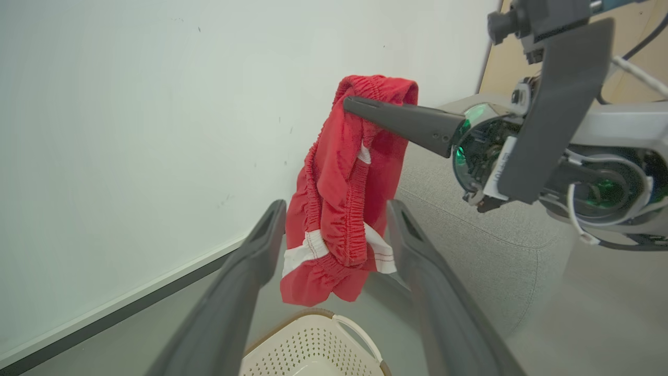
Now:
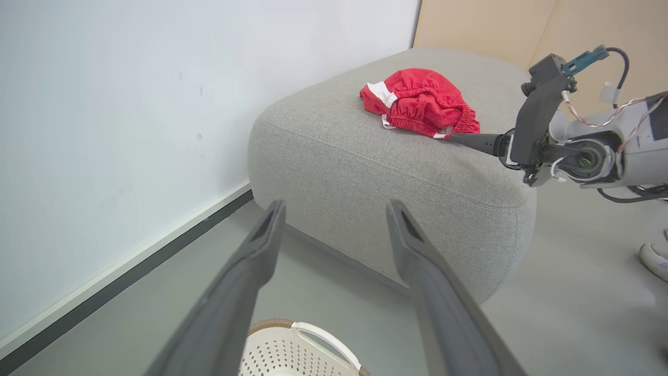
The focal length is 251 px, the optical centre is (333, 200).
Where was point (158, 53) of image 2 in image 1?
[265, 104]
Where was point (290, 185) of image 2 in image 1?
hidden
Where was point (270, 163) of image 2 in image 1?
hidden
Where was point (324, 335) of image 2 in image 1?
[356, 328]
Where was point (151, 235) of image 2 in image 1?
[237, 233]
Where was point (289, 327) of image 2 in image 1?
[330, 317]
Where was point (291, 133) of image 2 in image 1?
hidden
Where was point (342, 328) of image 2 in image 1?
[374, 337]
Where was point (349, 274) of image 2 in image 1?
[387, 293]
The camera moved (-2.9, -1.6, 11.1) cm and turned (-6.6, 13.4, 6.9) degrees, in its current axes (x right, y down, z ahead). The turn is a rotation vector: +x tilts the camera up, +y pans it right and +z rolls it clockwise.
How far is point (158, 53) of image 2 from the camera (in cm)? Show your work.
In image 1: (265, 104)
Lens distortion: too large to triangulate
Depth by eye: about 42.3 cm
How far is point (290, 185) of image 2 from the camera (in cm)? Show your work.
In image 1: hidden, so can't triangulate
Depth by eye: about 49.2 cm
